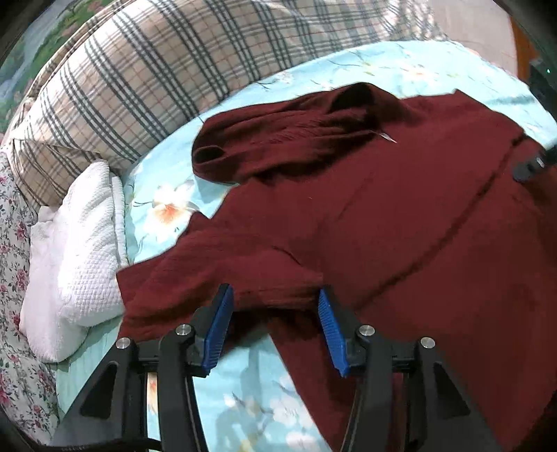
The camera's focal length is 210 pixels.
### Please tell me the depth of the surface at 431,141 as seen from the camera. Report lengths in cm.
21.3 centimeters or so.

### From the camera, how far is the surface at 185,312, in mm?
Roughly 166 millimeters.

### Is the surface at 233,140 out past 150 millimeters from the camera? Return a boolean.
true

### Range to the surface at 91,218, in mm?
It's 260 millimeters away.

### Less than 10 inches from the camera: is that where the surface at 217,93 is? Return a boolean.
false

